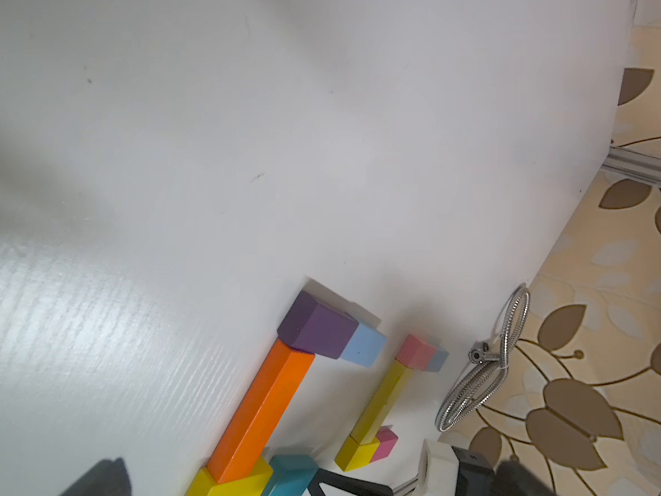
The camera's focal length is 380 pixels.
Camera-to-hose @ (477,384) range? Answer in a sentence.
The estimated depth of the hose @ (477,384) from the camera is 63.5 centimetres.

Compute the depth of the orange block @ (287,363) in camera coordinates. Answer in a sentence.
The distance between the camera and the orange block @ (287,363) comes out to 22.6 centimetres.

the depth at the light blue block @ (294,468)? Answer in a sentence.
The camera sees the light blue block @ (294,468) at a depth of 30.2 centimetres.

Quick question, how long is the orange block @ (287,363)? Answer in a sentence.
From one end to the other, the orange block @ (287,363) is roughly 9.0 centimetres.

